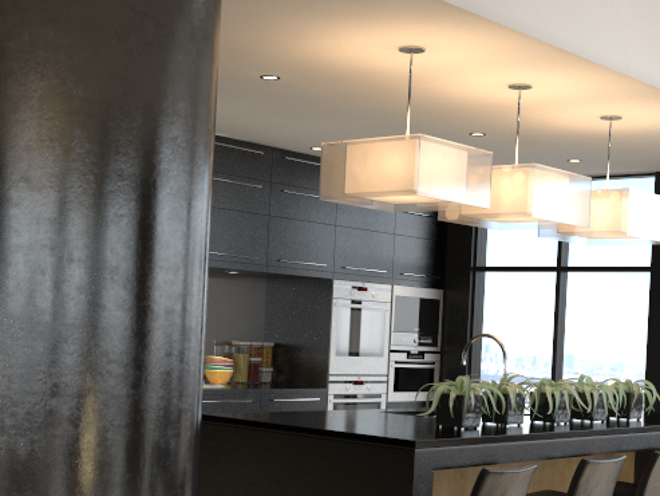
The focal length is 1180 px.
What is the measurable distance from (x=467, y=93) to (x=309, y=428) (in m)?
2.29

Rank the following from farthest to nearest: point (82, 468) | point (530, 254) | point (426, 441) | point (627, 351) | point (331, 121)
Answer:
point (530, 254) > point (627, 351) > point (331, 121) > point (426, 441) > point (82, 468)

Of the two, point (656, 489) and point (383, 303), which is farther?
point (383, 303)

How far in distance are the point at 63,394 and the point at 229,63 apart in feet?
8.97

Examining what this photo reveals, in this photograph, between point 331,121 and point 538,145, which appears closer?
point 331,121

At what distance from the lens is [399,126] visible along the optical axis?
7.36 meters

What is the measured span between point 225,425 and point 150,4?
212cm

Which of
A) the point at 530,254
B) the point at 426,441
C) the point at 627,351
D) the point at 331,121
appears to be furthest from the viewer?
the point at 530,254

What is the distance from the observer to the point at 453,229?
9899mm

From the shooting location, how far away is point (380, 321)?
9.25 m

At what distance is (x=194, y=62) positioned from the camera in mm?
3663

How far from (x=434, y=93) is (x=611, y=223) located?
1175 mm

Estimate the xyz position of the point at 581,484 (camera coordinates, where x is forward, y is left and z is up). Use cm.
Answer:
(521, -111, -105)

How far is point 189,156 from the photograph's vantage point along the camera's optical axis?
3642mm

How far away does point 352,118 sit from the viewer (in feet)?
23.5

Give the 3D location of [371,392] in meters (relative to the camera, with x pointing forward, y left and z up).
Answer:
(9.15, -0.32, -1.12)

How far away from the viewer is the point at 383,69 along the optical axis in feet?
19.0

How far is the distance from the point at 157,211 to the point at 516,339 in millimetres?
6357

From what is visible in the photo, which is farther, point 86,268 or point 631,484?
point 631,484

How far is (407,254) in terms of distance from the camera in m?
9.51

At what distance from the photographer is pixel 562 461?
6.38 m

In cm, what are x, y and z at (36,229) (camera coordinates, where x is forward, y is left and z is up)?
(346, 86, 5)

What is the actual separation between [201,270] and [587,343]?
19.5 feet
